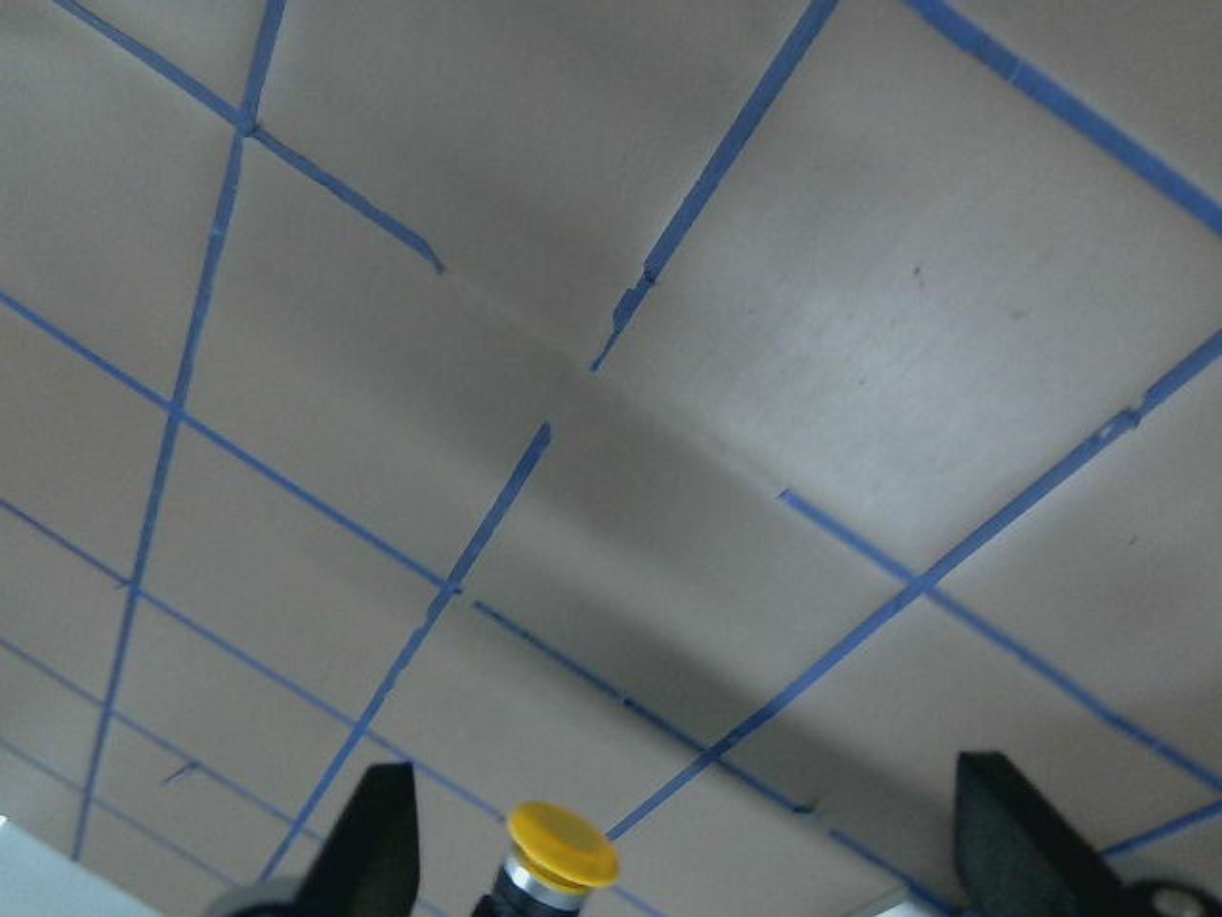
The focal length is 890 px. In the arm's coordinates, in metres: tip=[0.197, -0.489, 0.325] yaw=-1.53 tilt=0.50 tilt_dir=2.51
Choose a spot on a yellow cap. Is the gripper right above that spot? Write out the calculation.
Yellow cap: at (566, 851)
Going straight down, the gripper lands at: (852, 262)
Error right in the picture ~ -0.079 m
Error up in the picture ~ -0.198 m
Picture right, in the arm's axes = (cos(yaw), sin(yaw)) = (cos(-1.53), sin(-1.53)) = (0.041, -0.999)
Picture up, in the arm's axes = (-sin(yaw), cos(yaw)) = (0.999, 0.041)
Move = error right * picture right + error up * picture up = -0.079 * (0.041, -0.999) + (-0.198) * (0.999, 0.041) = (-0.201, 0.071) m
New position = tip + move = (0.197, -0.489) + (-0.201, 0.071) = (-0.004, -0.418) m
Distance to move = sqrt((-0.201)**2 + 0.071**2) = 0.213 m
Lined up (within 0.02 m)? 0.213 >= 0.02, so no
